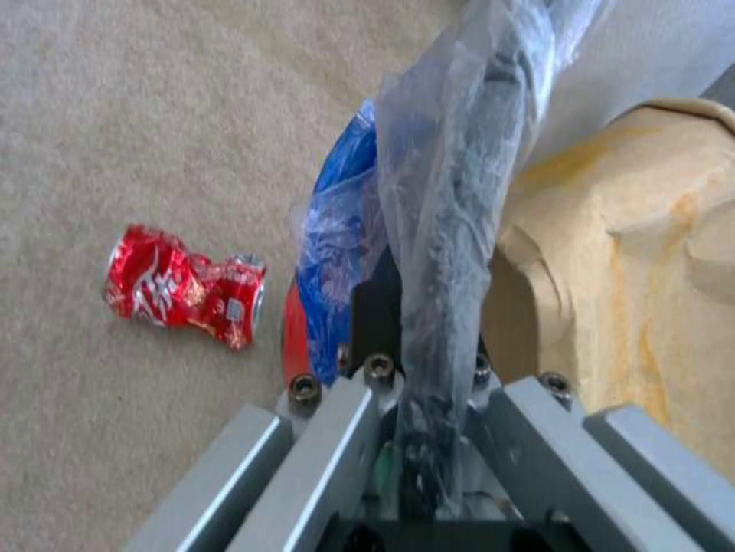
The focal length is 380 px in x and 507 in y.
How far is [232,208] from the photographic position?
421 mm

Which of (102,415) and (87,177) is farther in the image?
(87,177)

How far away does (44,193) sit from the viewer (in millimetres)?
325

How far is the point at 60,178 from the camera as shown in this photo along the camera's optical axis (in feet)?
1.103

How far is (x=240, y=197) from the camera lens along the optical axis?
0.431 m

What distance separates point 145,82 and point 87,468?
303 mm

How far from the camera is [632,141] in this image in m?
0.108

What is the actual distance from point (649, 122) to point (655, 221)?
33mm

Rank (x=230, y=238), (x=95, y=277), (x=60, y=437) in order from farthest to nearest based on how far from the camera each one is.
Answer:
(x=230, y=238)
(x=95, y=277)
(x=60, y=437)

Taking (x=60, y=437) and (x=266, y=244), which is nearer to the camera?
(x=60, y=437)

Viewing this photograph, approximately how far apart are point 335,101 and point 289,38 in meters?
0.099

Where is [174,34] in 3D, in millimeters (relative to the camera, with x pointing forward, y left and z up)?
(458, 237, 220)

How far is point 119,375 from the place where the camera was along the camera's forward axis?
1.020 ft

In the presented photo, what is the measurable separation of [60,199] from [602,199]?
16.07 inches

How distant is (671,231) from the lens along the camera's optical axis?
94 mm

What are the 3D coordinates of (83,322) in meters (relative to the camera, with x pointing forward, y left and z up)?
(0.309, 0.236, -0.031)

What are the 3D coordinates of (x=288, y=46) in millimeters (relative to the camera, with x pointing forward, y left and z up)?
(564, 118, 256)

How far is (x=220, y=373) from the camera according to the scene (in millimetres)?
355

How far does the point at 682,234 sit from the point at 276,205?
1.350 feet

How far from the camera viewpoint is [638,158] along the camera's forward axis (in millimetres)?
102

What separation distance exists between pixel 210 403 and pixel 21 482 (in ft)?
0.426

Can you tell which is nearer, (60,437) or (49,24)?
(60,437)

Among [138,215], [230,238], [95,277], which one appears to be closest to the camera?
[95,277]
